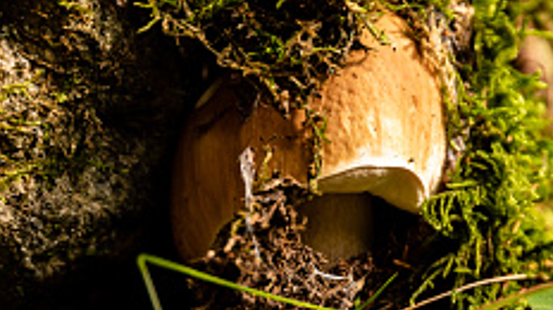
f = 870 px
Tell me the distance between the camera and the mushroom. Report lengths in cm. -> approx. 23.2 cm
